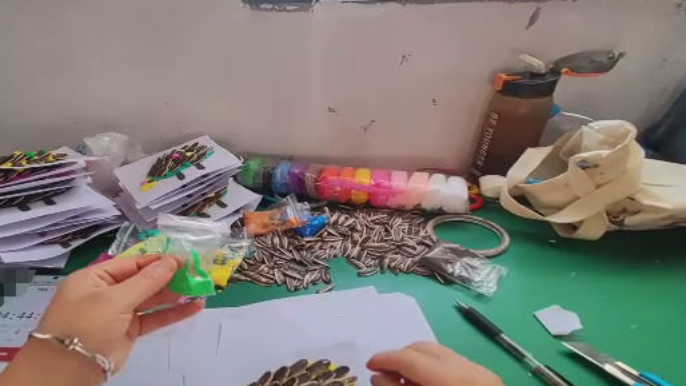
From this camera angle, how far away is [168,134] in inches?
22.53

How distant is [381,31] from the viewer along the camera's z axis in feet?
1.723

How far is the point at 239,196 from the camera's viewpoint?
0.558m

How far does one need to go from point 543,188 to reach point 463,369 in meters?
0.337

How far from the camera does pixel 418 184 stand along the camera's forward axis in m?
0.568

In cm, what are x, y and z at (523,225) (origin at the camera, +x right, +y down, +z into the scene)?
(21.9, 5.2, 57.8)

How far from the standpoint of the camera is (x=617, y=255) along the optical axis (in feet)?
1.808

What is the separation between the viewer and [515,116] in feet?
1.915

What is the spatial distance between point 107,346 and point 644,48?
0.732 metres

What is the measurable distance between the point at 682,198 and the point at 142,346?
0.587 metres

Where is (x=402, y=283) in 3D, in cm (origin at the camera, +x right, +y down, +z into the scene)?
(5.7, 12.5, 46.5)

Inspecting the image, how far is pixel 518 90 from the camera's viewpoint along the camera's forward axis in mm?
576

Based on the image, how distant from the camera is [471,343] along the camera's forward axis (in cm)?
40.0

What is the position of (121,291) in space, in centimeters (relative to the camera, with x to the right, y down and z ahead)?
(-14.6, 8.6, 25.6)

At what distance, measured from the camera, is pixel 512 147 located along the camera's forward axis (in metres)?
0.604
